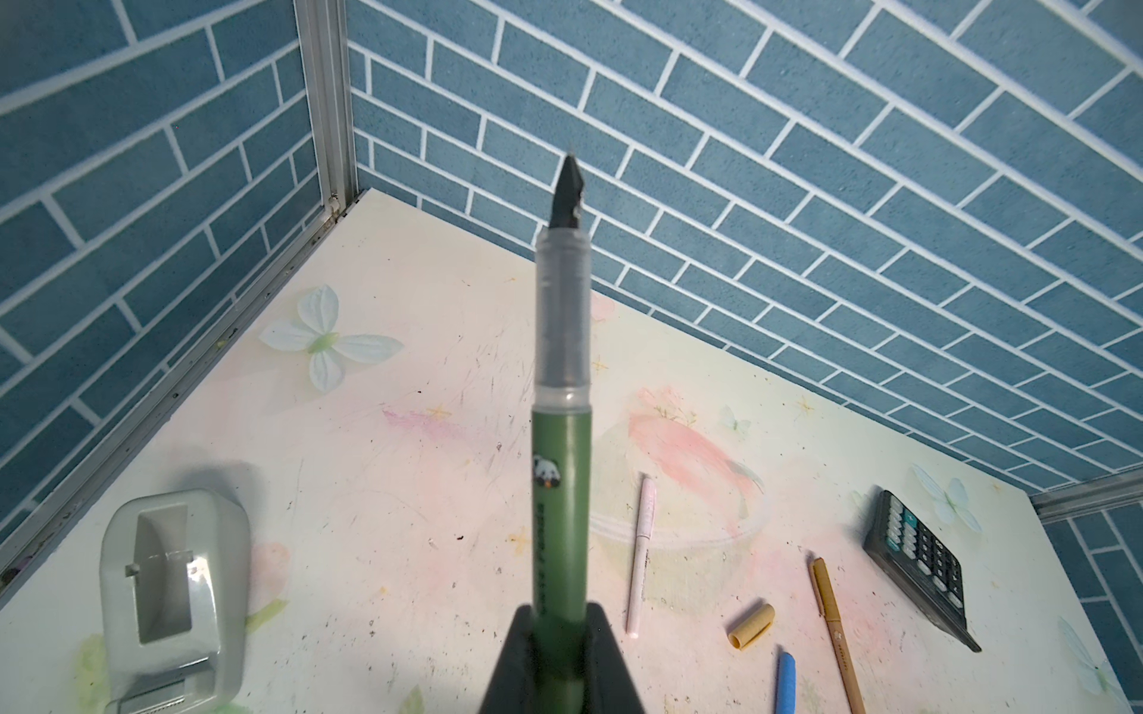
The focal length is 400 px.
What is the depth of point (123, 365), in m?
0.319
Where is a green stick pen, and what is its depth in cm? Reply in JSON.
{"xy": [561, 410], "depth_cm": 7.4}
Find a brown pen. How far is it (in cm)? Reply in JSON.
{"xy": [823, 591], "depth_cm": 42.2}
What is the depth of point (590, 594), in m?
0.350
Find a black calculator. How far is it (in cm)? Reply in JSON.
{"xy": [911, 554], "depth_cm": 47.4}
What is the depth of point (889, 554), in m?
0.456
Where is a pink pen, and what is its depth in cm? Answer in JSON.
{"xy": [649, 484], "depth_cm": 41.7}
